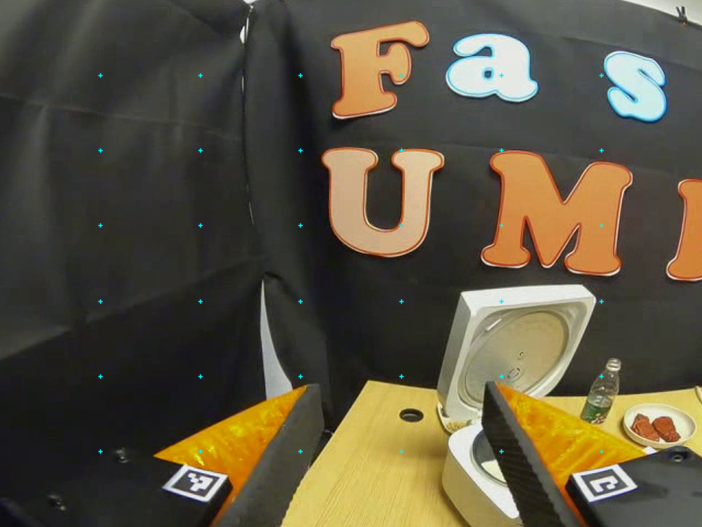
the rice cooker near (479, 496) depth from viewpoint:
34 cm.
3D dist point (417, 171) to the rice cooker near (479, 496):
78 cm.
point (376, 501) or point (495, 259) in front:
Point (376, 501).
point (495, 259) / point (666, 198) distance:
50 cm.
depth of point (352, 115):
86 cm.
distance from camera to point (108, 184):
53 cm.
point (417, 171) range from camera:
82 cm.
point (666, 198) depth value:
59 cm.
